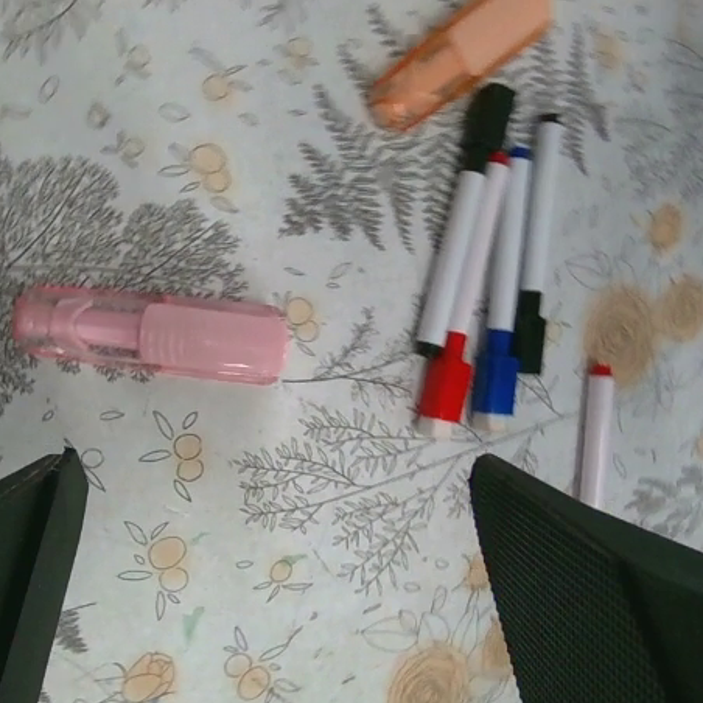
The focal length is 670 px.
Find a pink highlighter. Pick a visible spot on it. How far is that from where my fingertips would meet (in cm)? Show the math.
Where the fingertips would meet: at (273, 462), depth ≈ 14.9 cm
Pink highlighter: at (218, 339), depth ≈ 21.4 cm
Ahead = object depth − fingertip depth = 21.4 − 14.9 = 6.5 cm
Right of the fingertips ≈ -1.8 cm
Down from the fingertips ≈ -3.1 cm
Straight-line distance = √(ahead² + right² + down²) = √(6.5² + (-1.8)² + (-3.1)²) = 7.4 cm
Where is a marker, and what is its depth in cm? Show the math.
Location: (529, 324)
Edges: (525, 374), (551, 114)
Apparent span = √((551 − 525)² + (374 − 114)²) = 261 px
Physical span ≈ 10.3 cm
Distance = focal length × physical span ÷ apparent span = 670 × 10.3 ÷ 261 = 26.4 cm
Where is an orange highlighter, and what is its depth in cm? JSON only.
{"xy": [487, 47], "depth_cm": 24.3}
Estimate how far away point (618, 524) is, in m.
0.10
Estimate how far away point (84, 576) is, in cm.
21.7
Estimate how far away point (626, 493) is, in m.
0.30
